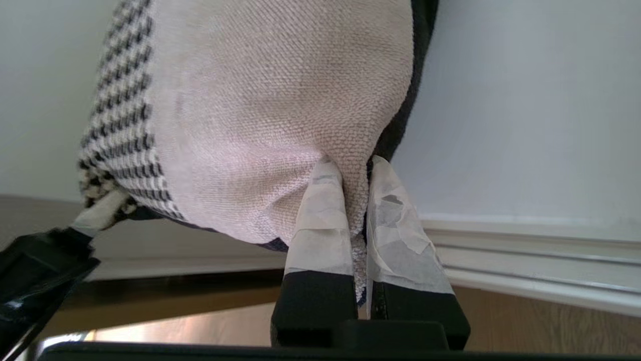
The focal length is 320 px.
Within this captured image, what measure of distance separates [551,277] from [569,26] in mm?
427

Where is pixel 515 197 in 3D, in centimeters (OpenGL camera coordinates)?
(34.6, -2.7, -56.6)

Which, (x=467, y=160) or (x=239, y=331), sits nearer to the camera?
(x=467, y=160)

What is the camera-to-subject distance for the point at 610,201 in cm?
48.1

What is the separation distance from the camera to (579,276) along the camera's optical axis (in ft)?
1.620

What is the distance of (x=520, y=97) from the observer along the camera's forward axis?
58.1 centimetres

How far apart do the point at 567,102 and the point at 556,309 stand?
36.0 cm

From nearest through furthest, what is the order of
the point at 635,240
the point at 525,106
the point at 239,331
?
1. the point at 635,240
2. the point at 525,106
3. the point at 239,331

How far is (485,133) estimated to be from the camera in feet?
2.013

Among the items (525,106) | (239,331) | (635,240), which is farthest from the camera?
(239,331)

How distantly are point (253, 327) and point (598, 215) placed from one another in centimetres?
97.4

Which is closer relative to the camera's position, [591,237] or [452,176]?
[591,237]

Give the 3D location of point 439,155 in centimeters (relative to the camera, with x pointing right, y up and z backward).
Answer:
(24.7, 5.6, -66.6)

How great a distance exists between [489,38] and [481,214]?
13.73 inches

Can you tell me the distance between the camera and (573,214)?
50.8 cm

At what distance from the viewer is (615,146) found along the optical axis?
487 millimetres

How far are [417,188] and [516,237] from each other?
20.5 cm

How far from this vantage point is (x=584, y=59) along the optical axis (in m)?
0.528

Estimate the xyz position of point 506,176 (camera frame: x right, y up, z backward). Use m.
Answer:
(0.338, 0.011, -0.580)

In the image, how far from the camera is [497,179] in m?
0.588

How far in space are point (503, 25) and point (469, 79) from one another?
115mm

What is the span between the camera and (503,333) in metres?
0.610
